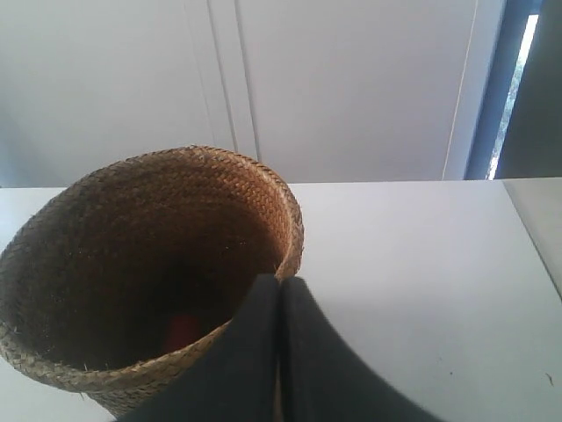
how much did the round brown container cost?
i can't tell its price from a photo.
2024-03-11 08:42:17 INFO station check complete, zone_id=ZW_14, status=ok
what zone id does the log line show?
the zone id in the log is ZW_14.
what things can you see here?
there's a brown woven-looking basket with something reddish inside, a white surface, a pale panel behind it, and a dark gripper shape at the bottom.
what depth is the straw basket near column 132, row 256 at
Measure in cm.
~50.4 cm.
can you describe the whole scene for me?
a brown, woven-looking basket sits tilted on the left side of a white surface, with something dark red down inside it. a dark gripper part pokes up from the bottom in front of it. behind is a plain pale panel, and there's a dark strip at the upper right.
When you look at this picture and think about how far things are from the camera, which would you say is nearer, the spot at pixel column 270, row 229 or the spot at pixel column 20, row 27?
The spot at pixel column 270, row 229.
